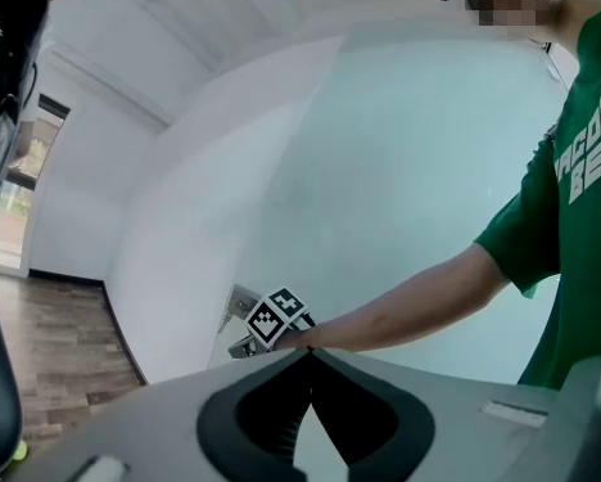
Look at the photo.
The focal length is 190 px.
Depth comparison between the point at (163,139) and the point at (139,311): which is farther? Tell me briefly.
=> The point at (163,139) lies farther out.
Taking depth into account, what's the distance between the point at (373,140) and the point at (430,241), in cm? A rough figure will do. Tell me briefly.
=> 37 cm or so.
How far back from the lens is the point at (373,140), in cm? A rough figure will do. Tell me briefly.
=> 57 cm, roughly.
